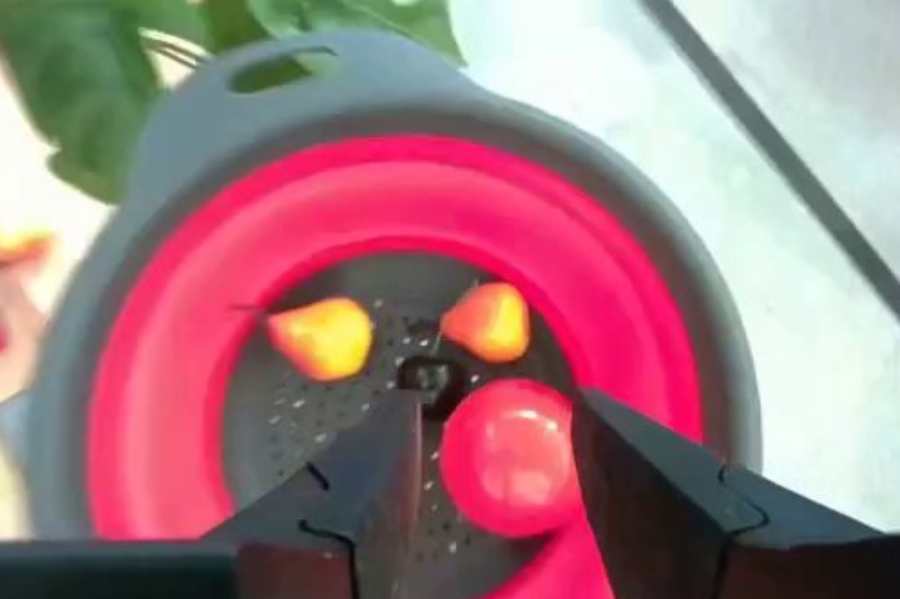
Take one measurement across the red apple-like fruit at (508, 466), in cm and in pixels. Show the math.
Physical size: about 5.3 cm
Edge pixels: (500, 381), (516, 535)
Size in pixels = sqrt((516 - 500)^2 + (535 - 381)^2) = 155 px
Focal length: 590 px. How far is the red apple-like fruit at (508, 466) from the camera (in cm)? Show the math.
Distance = focal length * physical size / size in pixels = 590 * 5.3 / 155 = 20.2 cm
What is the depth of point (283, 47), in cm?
17.9
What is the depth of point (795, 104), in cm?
157.3
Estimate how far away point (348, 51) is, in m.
0.18
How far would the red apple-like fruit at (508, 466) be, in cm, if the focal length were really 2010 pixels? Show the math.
Distance = focal length * physical size / size in pixels = 2010 * 5.3 / 155 = 68.7 cm
